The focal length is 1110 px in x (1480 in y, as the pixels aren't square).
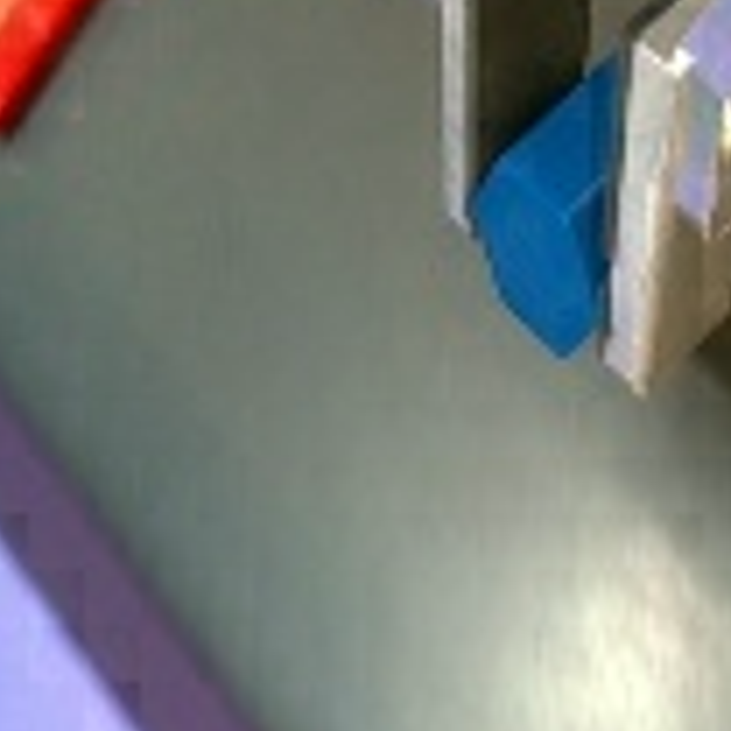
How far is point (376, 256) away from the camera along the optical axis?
11.05 inches

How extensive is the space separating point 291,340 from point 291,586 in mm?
47

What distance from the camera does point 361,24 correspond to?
0.293 m

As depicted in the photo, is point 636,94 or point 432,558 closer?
point 636,94

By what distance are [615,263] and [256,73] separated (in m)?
0.181

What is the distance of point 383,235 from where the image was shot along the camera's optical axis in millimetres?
281

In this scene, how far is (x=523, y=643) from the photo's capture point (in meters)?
0.250

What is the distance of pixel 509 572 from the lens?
0.254 m

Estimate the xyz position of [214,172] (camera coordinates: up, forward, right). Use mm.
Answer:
(38, 302, -39)

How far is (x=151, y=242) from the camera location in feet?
1.002

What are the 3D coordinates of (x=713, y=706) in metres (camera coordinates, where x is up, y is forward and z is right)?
(-0.056, 0.232, 0.076)

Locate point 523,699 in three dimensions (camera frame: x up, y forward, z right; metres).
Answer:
(-0.058, 0.247, 0.036)

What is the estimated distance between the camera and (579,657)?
244mm

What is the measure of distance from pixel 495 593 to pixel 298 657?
0.051 meters

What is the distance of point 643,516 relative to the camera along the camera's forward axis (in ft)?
0.803

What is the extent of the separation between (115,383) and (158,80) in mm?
63

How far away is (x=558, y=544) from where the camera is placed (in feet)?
0.823

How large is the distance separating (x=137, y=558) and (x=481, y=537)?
9.2 centimetres

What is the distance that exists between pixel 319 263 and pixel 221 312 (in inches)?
1.12
